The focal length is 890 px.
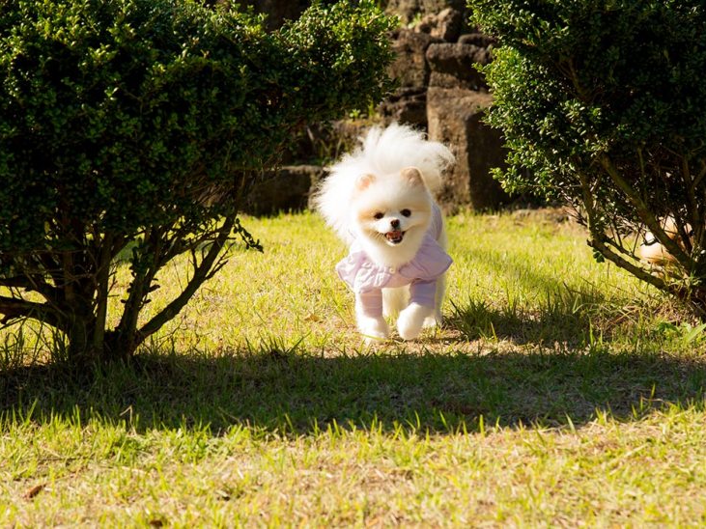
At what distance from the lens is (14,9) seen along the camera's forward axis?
145 inches

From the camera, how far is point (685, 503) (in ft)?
9.25

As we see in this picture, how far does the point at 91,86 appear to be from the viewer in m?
3.52

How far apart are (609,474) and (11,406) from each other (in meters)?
2.55

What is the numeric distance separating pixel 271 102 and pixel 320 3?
57 cm

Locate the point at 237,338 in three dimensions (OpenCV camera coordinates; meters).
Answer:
(-0.63, 0.40, 4.84)

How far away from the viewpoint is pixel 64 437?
3.57 metres

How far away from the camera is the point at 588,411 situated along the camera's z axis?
11.8 feet

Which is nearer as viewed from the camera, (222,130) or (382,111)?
(222,130)

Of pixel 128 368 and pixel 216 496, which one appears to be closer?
pixel 216 496

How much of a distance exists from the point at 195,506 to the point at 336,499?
471 mm

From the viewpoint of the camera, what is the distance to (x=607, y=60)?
396 centimetres

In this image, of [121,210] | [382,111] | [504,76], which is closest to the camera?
[121,210]

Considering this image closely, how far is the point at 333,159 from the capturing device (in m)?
9.29

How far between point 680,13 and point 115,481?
318cm

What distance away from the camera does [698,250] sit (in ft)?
14.7

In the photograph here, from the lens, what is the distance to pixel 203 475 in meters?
3.21

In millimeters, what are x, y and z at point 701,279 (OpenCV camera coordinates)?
(1800, 77, 4506)

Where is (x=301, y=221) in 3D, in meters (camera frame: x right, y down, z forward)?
(-0.49, -0.41, 8.54)

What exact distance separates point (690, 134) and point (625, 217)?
845 millimetres

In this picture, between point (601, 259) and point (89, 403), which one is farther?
point (601, 259)

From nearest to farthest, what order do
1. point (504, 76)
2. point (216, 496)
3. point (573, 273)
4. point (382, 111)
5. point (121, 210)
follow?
point (216, 496) → point (121, 210) → point (504, 76) → point (573, 273) → point (382, 111)

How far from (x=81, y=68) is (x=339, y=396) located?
1714 millimetres
